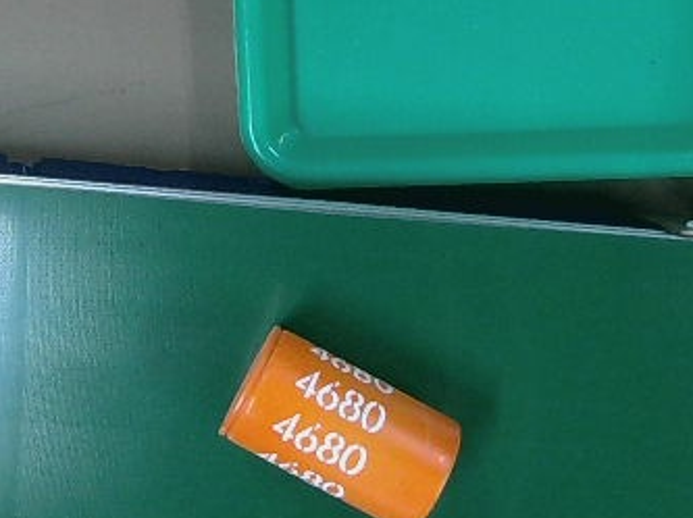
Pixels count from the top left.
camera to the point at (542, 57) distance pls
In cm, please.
42.7 cm
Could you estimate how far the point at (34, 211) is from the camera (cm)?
37.3 cm
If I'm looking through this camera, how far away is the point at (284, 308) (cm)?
38.1 cm
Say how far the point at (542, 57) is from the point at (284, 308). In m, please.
0.162 m
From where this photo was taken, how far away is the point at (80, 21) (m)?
0.428 m
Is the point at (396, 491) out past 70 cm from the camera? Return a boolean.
false
